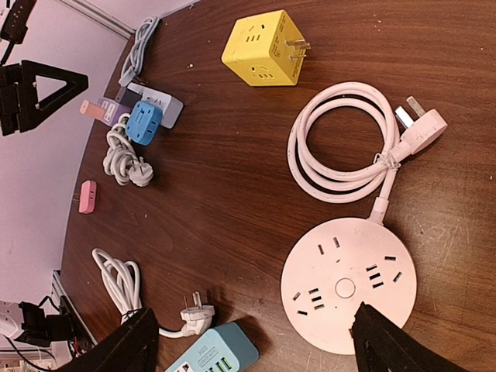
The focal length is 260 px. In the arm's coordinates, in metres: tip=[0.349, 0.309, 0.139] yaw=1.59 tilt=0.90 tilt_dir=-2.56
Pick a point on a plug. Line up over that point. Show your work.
Plug: at (198, 315)
Going straight down, the gripper lands at: (332, 295)
Error right in the image ≈ -0.129 m
Error up in the image ≈ -0.026 m
Image right, in the arm's axes = (cos(yaw), sin(yaw)) = (cos(1.59), sin(1.59)) = (-0.019, 1.000)
Image up, in the arm's axes = (-sin(yaw), cos(yaw)) = (-1.000, -0.019)
Move = error right * image right + error up * image up = -0.129 * (-0.019, 1.000) + (-0.026) * (-1.000, -0.019) = (0.028, -0.129) m
Goal = tip + move = (0.349, 0.309) + (0.028, -0.129) = (0.377, 0.180) m
Distance to move = sqrt(0.028^2 + (-0.129)^2) = 0.132 m
Lined up before the move (within 0.02 m)? 0.132 >= 0.02, so no
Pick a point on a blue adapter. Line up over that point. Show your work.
Blue adapter: at (145, 119)
Going straight down, the gripper lands at: (332, 295)
Error right in the image ≈ -0.221 m
Error up in the image ≈ 0.209 m
Image right, in the arm's axes = (cos(yaw), sin(yaw)) = (cos(1.59), sin(1.59)) = (-0.019, 1.000)
Image up, in the arm's axes = (-sin(yaw), cos(yaw)) = (-1.000, -0.019)
Move = error right * image right + error up * image up = -0.221 * (-0.019, 1.000) + 0.209 * (-1.000, -0.019) = (-0.205, -0.225) m
Goal = tip + move = (0.349, 0.309) + (-0.205, -0.225) = (0.144, 0.084) m
Distance to move = sqrt((-0.205)^2 + (-0.225)^2) = 0.304 m
Lined up before the move (within 0.02 m)? 0.304 >= 0.02, so no
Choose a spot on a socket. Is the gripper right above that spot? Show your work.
Socket: at (349, 263)
Going straight down, the gripper lands at: (332, 295)
Error right in the image ≈ 0.013 m
Error up in the image ≈ 0.023 m
Image right, in the arm's axes = (cos(yaw), sin(yaw)) = (cos(1.59), sin(1.59)) = (-0.019, 1.000)
Image up, in the arm's axes = (-sin(yaw), cos(yaw)) = (-1.000, -0.019)
Move = error right * image right + error up * image up = 0.013 * (-0.019, 1.000) + 0.023 * (-1.000, -0.019) = (-0.023, 0.013) m
Goal = tip + move = (0.349, 0.309) + (-0.023, 0.013) = (0.326, 0.322) m
Distance to move = sqrt((-0.023)^2 + 0.013^2) = 0.026 m
Lined up (within 0.02 m)? 0.026 >= 0.02, so no
